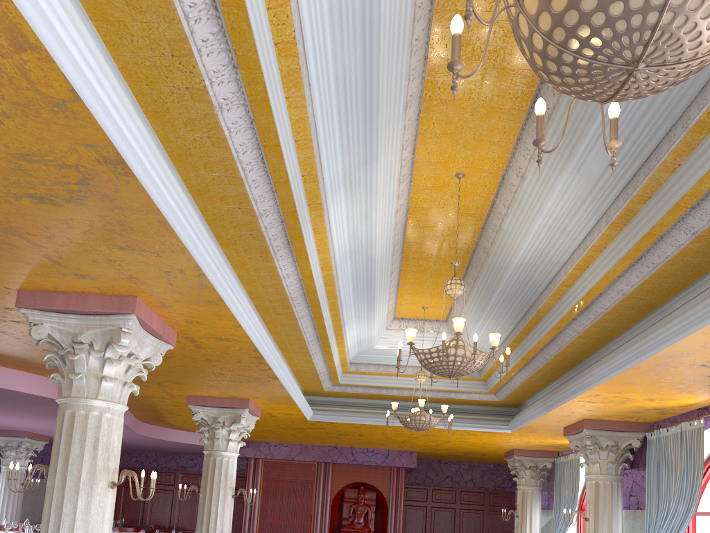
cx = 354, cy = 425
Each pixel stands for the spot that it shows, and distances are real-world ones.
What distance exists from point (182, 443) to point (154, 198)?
12.5 m

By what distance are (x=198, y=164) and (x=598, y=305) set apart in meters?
4.28

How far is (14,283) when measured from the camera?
4947mm

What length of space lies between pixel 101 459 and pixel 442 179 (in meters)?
4.28

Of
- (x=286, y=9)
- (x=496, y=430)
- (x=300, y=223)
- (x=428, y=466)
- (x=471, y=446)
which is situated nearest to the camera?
(x=286, y=9)

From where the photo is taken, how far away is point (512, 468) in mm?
15086

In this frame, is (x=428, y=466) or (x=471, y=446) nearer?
(x=471, y=446)

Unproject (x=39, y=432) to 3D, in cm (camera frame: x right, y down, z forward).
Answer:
(-781, 14, 1468)

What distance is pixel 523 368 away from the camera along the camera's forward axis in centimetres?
918

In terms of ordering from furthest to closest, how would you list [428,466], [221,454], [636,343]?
[428,466] → [221,454] → [636,343]

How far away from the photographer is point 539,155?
7.25ft

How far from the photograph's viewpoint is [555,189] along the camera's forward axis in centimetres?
521

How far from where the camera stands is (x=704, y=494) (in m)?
8.84

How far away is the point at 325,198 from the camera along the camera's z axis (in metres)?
5.21

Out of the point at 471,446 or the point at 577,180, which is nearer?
the point at 577,180

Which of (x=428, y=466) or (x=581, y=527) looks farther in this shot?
(x=428, y=466)

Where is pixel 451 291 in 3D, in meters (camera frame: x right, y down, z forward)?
(0.93, -1.30, 5.72)

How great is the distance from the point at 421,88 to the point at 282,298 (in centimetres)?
257

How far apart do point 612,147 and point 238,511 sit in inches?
683

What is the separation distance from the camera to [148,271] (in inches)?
177

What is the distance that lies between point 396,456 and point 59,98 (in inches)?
559

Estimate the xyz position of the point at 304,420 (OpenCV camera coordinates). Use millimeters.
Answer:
(-1007, -108, 11895)

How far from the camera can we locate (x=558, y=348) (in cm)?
776
